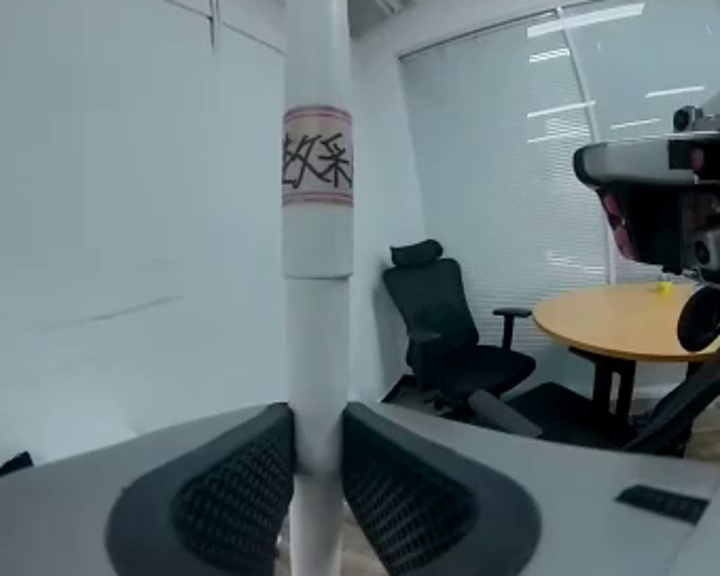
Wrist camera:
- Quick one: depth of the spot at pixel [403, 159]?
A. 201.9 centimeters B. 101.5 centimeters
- A.
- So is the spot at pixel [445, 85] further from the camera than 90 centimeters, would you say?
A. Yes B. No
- A.
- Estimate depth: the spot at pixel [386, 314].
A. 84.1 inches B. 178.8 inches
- A.
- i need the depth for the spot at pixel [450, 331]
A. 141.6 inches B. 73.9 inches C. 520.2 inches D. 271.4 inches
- B.
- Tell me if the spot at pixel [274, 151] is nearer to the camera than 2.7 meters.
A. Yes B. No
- A.
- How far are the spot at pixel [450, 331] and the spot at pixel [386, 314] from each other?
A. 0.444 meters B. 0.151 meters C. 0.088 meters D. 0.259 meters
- A.
